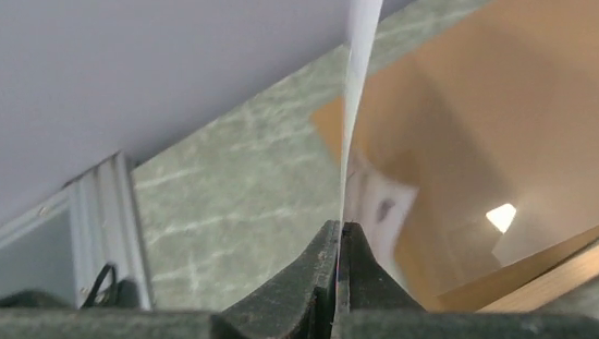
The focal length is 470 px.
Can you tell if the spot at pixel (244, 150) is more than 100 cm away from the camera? nope
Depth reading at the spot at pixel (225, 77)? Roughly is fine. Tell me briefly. 66 cm from the camera.
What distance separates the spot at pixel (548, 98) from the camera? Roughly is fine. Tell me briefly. I'd estimate 46 cm.
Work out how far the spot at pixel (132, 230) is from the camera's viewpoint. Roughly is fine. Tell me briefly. Somewhere near 62 cm.
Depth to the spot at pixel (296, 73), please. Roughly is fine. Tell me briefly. Its depth is about 64 cm.
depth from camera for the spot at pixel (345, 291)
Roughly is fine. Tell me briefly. 9 cm from the camera.
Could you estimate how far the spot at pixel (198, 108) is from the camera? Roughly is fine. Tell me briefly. Looks like 68 cm.
